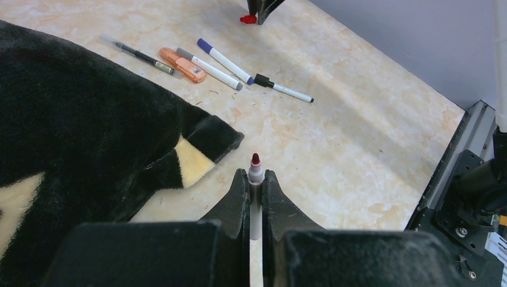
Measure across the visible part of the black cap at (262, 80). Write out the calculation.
Physical size ≈ 3.2 cm
Edge pixels: (254, 78), (273, 84)
Apparent size = √((273 - 254)² + (84 - 78)²) = 20 px
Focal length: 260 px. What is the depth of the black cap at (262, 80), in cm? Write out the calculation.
Distance = focal length · physical size / apparent size = 260 · 3.2 / 20 = 41.6 cm
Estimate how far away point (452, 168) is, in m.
0.429
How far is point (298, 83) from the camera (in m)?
0.458
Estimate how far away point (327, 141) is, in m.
0.396
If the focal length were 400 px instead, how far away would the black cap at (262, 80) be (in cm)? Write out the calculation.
Distance = focal length · physical size / apparent size = 400 · 3.2 / 20 = 64.0 cm
